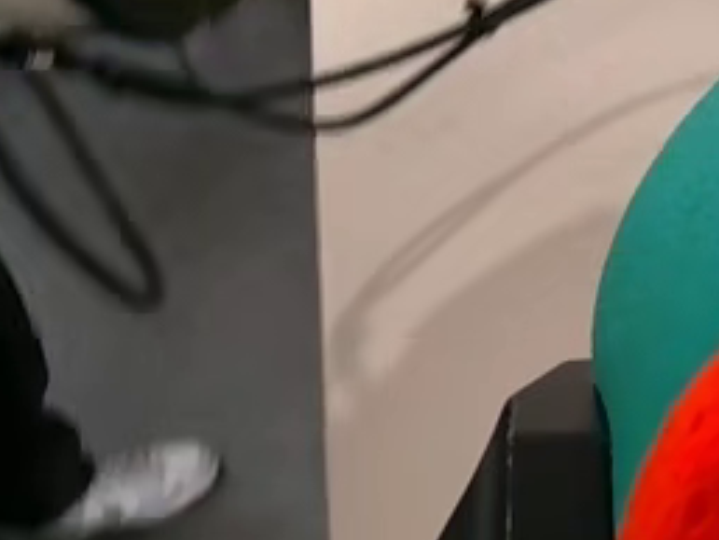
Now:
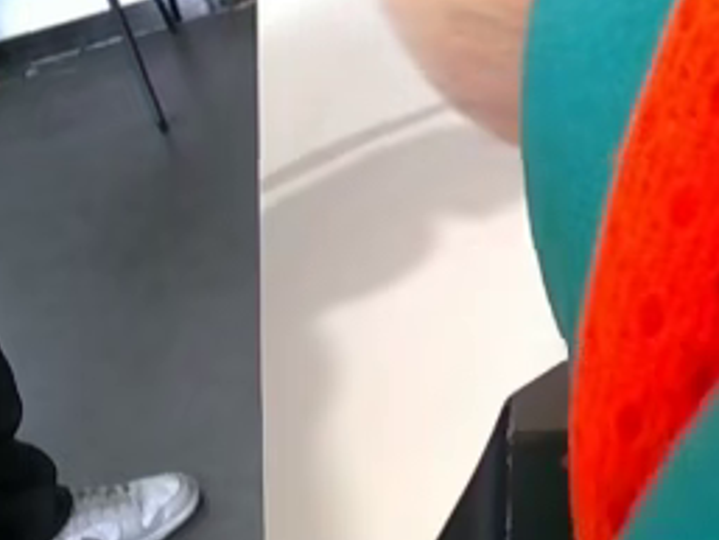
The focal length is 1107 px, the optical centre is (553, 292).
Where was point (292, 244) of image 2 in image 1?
[356, 290]
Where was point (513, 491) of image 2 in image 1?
on the gripper
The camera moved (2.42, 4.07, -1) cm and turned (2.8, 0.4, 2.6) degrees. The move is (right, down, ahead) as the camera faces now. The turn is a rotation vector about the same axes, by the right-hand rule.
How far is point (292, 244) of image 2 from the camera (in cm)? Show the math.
Match in image 1: (356, 290)
Lens distortion: small
With the camera's turn undone = (356, 290) rotated by (-2.8, -0.4, -2.6) degrees = (349, 353)
Parallax in y = 353 - 244 = 109 px
Pixels from centre = 353 - 292 = 61 px
Depth = (focal length * move down - pixels from centre * move ahead) / parallax = (1107 * 4.07 - 61 * (-1)) / 109 = (4505.49 - (-61)) / 109 = 4566.49 / 109 = 41.9 cm
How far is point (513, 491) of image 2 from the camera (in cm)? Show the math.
Match in image 1: it moves with the camera, so can't triangulate
Depth by eye ~ 7.2 cm
